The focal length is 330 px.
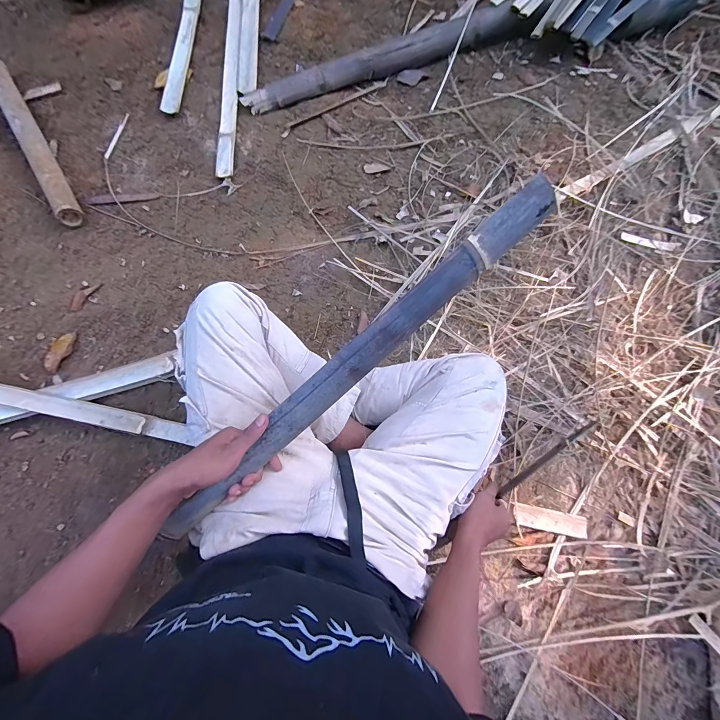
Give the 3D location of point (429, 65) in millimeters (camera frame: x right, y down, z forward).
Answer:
(208, -878, 990)

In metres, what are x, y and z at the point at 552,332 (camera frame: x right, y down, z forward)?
(0.447, -0.064, 0.771)

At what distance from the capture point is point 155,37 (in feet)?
3.393

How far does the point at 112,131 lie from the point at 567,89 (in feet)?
4.275

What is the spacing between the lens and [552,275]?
80.4 centimetres

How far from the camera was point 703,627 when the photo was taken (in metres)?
0.618

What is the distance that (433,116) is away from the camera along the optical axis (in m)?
0.933

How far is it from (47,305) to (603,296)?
132.3 cm

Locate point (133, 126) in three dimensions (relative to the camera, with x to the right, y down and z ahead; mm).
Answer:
(-647, -668, 949)

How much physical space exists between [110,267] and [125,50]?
2.445 ft

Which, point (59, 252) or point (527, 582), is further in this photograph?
point (59, 252)

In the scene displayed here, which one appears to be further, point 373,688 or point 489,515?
point 489,515

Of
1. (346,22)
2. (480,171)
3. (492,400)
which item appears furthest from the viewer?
(346,22)

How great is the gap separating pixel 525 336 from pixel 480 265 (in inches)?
15.59

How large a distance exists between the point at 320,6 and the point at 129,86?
64.1 cm

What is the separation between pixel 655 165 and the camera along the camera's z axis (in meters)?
0.875

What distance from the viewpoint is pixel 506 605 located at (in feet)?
2.196

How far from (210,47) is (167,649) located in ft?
4.667

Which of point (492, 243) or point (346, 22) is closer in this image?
point (492, 243)

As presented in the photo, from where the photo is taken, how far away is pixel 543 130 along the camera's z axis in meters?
0.920

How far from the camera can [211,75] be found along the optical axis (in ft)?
3.202

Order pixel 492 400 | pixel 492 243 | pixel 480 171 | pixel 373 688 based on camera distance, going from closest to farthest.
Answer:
pixel 373 688 → pixel 492 243 → pixel 492 400 → pixel 480 171

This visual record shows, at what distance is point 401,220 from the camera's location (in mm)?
856
